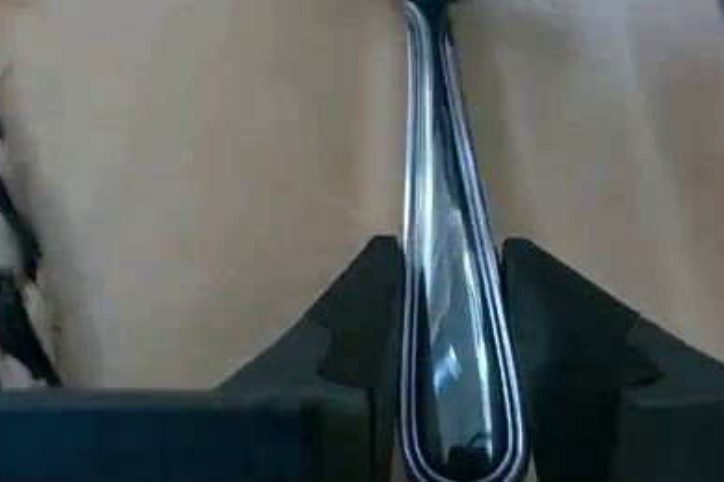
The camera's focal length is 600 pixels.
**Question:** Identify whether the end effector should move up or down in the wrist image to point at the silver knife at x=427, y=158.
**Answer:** Go up.

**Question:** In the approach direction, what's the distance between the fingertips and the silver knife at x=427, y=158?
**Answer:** Roughly 0.008 meters.

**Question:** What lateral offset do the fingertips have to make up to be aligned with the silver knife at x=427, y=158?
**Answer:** Roughly 0.004 meters left for the silver knife at x=427, y=158.

